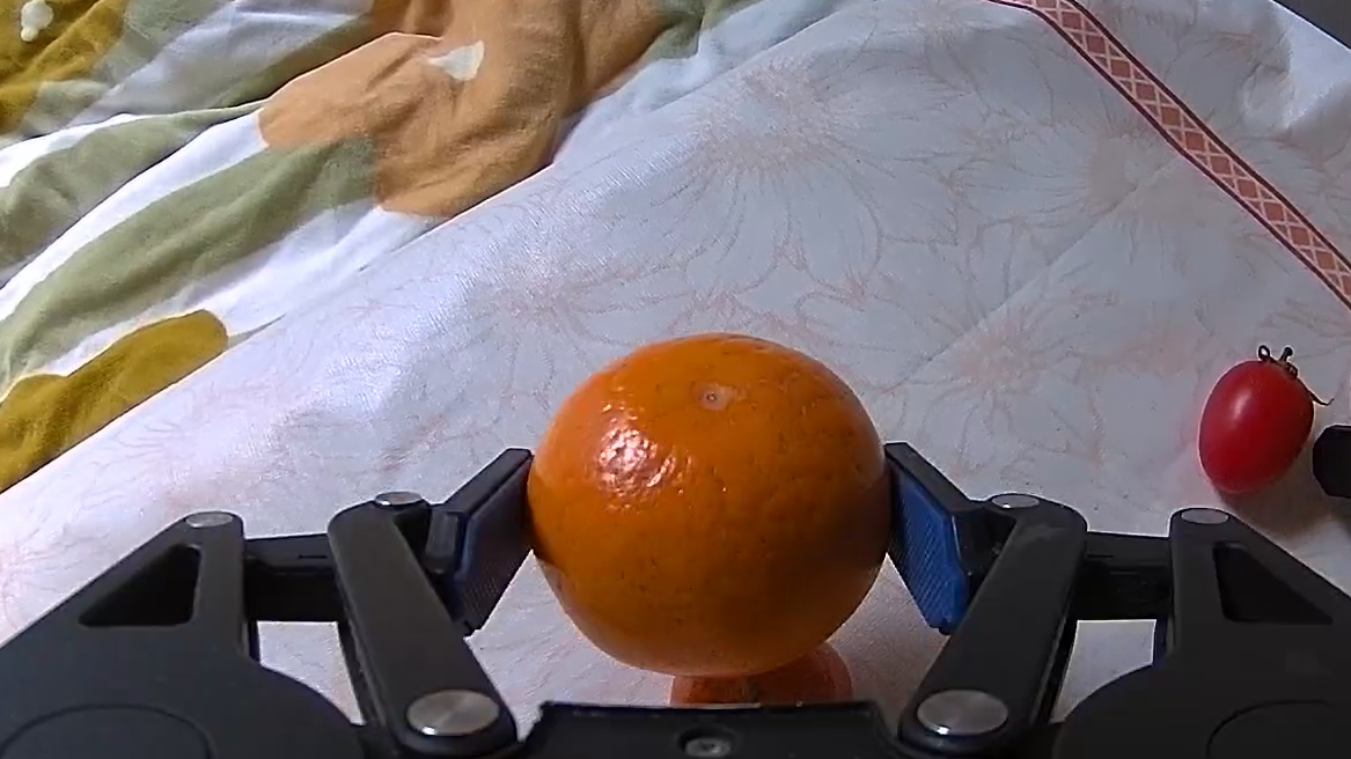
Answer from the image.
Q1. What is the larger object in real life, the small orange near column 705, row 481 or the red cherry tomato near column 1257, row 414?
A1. The small orange.

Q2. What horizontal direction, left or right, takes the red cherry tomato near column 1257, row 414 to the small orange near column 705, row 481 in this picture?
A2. Left.

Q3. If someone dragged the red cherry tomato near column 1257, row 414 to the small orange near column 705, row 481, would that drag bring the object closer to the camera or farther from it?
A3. Closer.

